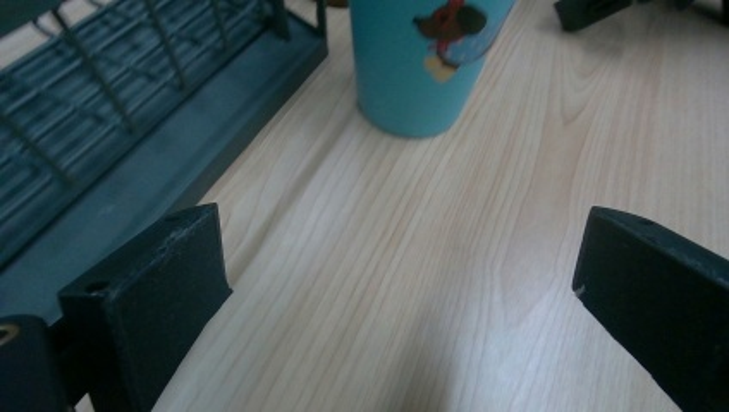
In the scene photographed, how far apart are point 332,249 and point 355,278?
17 millimetres

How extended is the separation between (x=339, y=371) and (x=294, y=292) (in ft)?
0.117

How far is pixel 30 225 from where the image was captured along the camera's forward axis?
0.136 metres

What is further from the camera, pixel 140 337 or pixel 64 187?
pixel 64 187

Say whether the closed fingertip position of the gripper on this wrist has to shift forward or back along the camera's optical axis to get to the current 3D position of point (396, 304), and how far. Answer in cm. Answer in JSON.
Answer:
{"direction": "forward", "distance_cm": 3.9}

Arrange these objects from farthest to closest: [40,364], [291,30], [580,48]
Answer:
[580,48], [291,30], [40,364]

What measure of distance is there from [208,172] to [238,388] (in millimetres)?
94

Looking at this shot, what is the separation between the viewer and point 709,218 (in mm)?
182

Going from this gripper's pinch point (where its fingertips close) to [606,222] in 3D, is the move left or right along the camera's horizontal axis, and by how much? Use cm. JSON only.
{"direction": "right", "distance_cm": 4.3}

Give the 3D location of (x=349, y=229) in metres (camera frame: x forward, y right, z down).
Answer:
(0.170, -0.007, 0.010)

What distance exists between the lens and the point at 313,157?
19.1 centimetres

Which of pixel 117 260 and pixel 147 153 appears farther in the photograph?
pixel 147 153

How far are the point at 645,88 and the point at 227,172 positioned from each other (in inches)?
9.98

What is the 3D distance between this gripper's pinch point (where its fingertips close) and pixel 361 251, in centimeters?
5.3

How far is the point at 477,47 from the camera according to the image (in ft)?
0.497

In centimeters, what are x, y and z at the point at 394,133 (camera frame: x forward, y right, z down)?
(19.8, 1.6, -3.9)

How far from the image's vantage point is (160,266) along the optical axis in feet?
0.217

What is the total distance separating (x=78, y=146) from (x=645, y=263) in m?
0.192

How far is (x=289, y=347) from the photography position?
0.465 feet

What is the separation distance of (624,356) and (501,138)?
116 millimetres

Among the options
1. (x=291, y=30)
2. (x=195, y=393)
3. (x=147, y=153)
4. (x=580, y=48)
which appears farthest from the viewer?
(x=580, y=48)

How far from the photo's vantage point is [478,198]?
0.182 m

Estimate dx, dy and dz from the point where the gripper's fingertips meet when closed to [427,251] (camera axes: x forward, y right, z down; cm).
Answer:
(5.2, 1.8, 1.3)

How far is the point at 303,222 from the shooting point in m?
0.171

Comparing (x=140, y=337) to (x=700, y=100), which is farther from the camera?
(x=700, y=100)

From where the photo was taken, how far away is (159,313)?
66 mm

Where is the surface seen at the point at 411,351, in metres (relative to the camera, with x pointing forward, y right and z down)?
(0.143, 0.018, 0.056)
